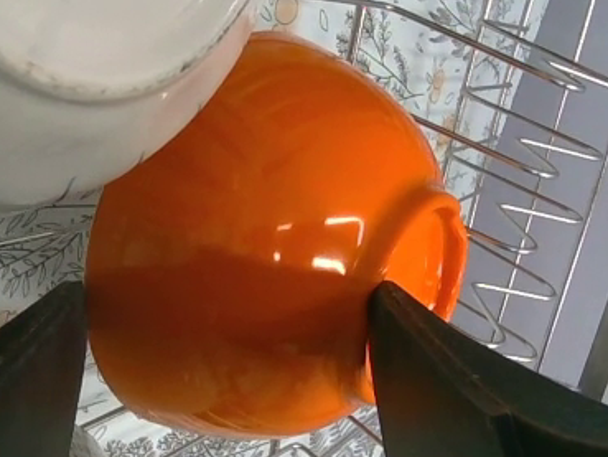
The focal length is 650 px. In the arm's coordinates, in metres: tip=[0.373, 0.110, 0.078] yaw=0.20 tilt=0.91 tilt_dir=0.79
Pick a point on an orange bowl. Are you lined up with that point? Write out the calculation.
Orange bowl: at (241, 249)
Where the gripper would land, going straight down: (230, 295)
Offset right in the image ~ -0.012 m
Offset up in the image ~ 0.022 m
Image right, in the arm's axes = (cos(yaw), sin(yaw)) = (cos(0.20), sin(0.20)) = (0.980, 0.199)
Image up, in the arm's axes = (-sin(yaw), cos(yaw)) = (-0.199, 0.980)
Move = offset right * image right + offset up * image up = -0.012 * (0.980, 0.199) + 0.022 * (-0.199, 0.980) = (-0.016, 0.019) m
Goal = tip + move = (0.373, 0.110) + (-0.016, 0.019) = (0.357, 0.129) m
Distance to move = sqrt((-0.016)**2 + 0.019**2) = 0.025 m
Lined up (within 0.02 m)? 0.025 >= 0.02, so no
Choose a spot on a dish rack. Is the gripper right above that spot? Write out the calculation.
Dish rack: at (549, 221)
Where the gripper would land, going straight down: (230, 295)
Offset right in the image ~ 0.353 m
Offset up in the image ~ -0.110 m (measured in the arm's xy plane; from this camera angle, the point appears above the landing spot)
Image right, in the arm's axes = (cos(yaw), sin(yaw)) = (cos(0.20), sin(0.20)) = (0.980, 0.199)
Image up, in the arm's axes = (-sin(yaw), cos(yaw)) = (-0.199, 0.980)
Move = offset right * image right + offset up * image up = 0.353 * (0.980, 0.199) + (-0.110) * (-0.199, 0.980) = (0.368, -0.038) m
Goal = tip + move = (0.373, 0.110) + (0.368, -0.038) = (0.741, 0.072) m
Distance to move = sqrt(0.368**2 + (-0.038)**2) = 0.370 m
Lined up (within 0.02 m)? 0.370 >= 0.02, so no
